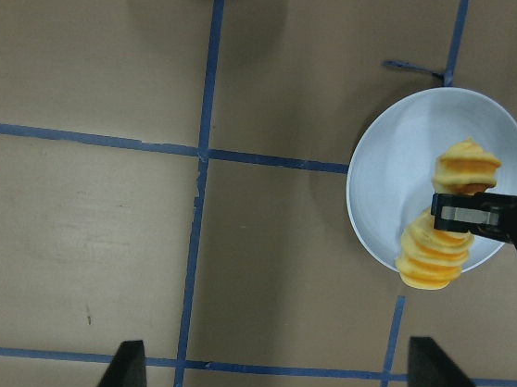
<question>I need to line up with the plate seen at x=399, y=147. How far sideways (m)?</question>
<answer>right: 0.153 m</answer>
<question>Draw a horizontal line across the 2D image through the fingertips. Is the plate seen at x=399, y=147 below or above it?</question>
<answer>above</answer>
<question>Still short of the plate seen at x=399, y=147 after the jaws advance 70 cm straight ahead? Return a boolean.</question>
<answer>false</answer>
